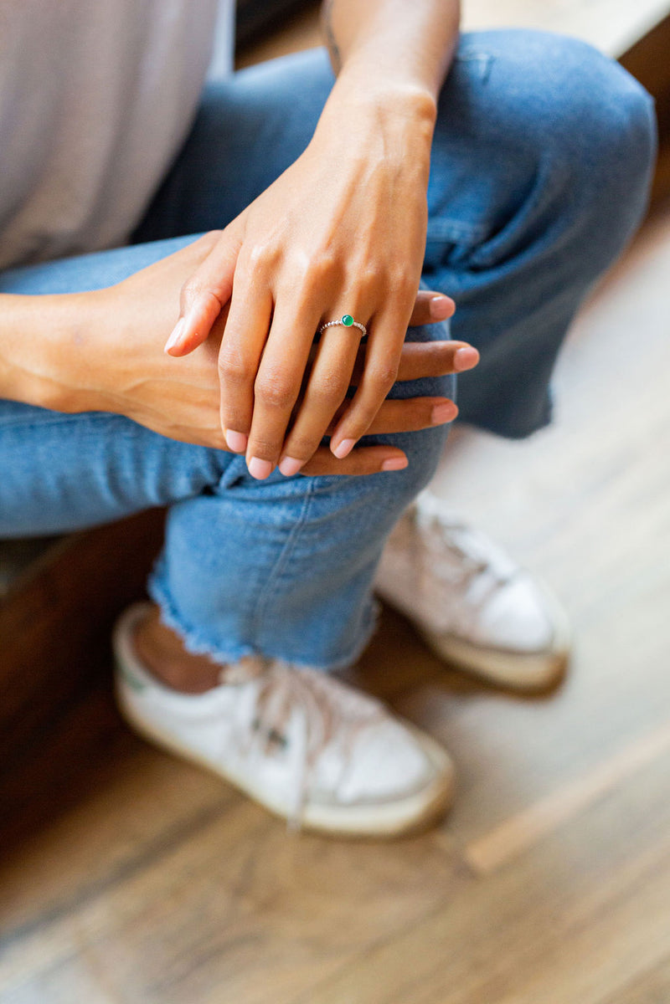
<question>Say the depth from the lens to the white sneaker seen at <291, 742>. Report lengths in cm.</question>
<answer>74.1 cm</answer>
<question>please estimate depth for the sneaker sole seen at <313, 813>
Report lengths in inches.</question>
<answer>28.8 in</answer>
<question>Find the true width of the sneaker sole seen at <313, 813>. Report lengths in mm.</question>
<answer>101 mm</answer>
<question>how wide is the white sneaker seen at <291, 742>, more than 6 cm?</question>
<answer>yes</answer>
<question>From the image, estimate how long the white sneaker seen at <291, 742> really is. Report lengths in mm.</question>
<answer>250 mm</answer>
